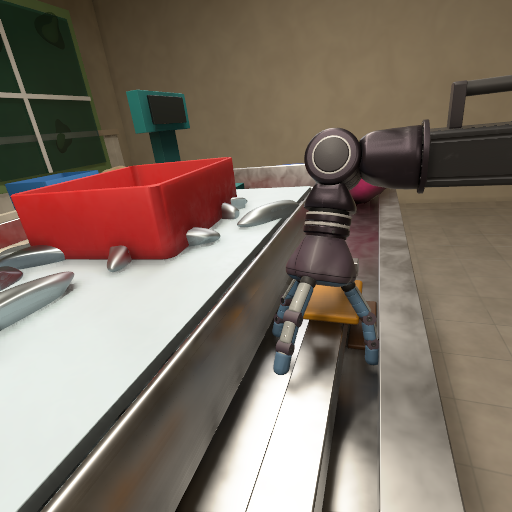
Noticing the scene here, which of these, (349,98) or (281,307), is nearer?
(281,307)

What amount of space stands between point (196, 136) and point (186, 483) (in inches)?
195.59

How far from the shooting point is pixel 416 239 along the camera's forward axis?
9.842ft

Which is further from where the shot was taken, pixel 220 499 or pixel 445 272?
pixel 445 272

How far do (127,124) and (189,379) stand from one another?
221.76 inches

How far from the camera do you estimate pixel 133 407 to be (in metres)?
0.241

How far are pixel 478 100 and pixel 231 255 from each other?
413.1cm

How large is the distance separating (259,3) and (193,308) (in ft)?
14.981

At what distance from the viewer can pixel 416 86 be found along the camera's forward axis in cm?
363.9

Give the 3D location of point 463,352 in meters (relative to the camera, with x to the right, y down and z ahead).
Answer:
(1.038, 0.483, 1.587)

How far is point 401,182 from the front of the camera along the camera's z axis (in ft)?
1.213

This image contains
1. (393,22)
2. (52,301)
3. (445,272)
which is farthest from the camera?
(393,22)

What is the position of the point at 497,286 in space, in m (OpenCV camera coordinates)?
(1.602, 0.202, 2.105)

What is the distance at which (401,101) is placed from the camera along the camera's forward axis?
3.743 metres

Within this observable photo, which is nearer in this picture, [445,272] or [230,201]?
[230,201]

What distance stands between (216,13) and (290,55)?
3.626ft

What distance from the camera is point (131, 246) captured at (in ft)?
2.402

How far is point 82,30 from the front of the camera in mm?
4367

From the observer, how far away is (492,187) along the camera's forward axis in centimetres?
377.8

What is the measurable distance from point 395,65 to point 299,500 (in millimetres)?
4415

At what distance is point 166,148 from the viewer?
1572mm

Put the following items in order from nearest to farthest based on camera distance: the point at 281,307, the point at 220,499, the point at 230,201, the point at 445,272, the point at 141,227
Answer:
the point at 220,499, the point at 281,307, the point at 141,227, the point at 230,201, the point at 445,272

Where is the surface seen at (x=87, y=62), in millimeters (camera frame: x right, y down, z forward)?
(-2367, -2718, 4458)
